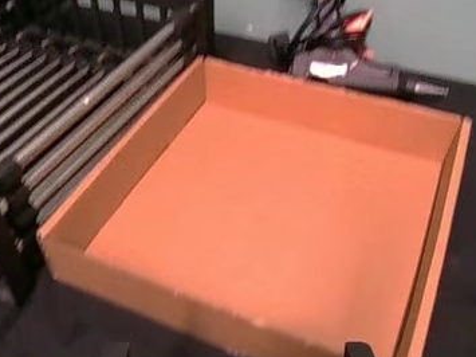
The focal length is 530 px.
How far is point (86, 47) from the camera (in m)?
0.47
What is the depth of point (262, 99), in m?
0.41
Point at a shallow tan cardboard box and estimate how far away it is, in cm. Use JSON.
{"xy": [267, 215], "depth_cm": 34.1}
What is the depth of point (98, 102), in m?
0.34
